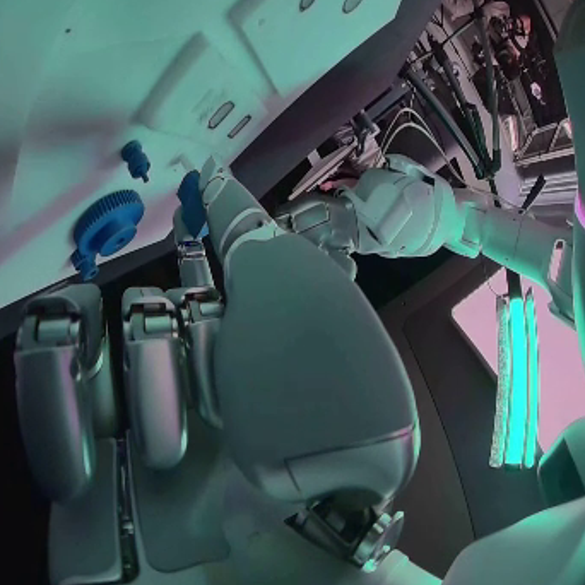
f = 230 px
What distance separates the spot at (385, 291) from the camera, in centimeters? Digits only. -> 267.4
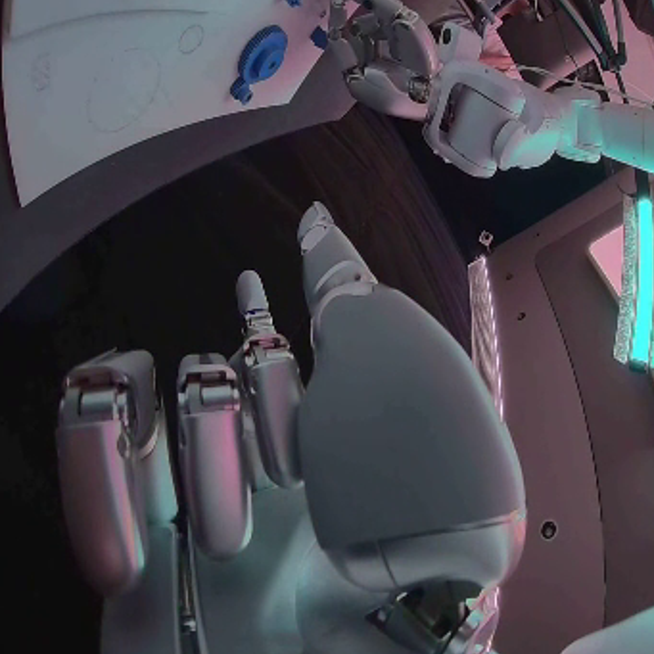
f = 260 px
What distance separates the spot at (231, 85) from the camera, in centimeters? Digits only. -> 22.6
